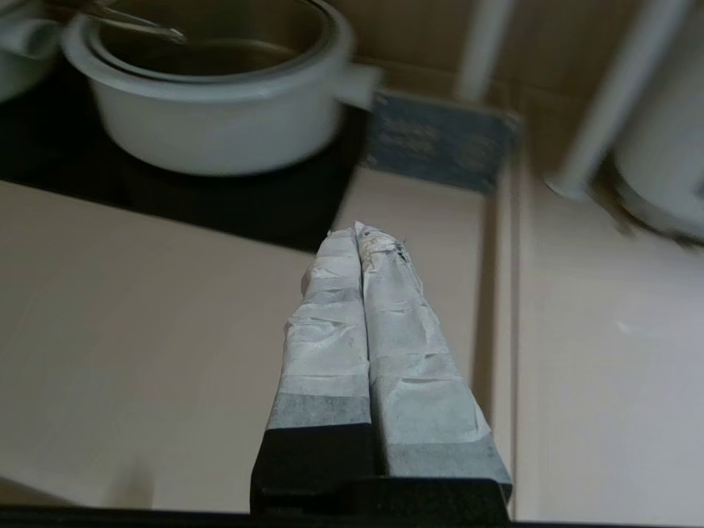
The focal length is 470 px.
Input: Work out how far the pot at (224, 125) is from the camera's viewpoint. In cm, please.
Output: Maybe 46.0cm.
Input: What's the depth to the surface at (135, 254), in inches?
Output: Its depth is about 16.5in.
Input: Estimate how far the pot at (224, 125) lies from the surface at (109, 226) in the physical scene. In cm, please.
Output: It comes to 15.1cm.
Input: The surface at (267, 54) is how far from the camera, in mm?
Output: Close to 607mm.
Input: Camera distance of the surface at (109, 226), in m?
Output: It's about 0.441m away.
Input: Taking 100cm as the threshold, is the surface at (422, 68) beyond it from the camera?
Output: no
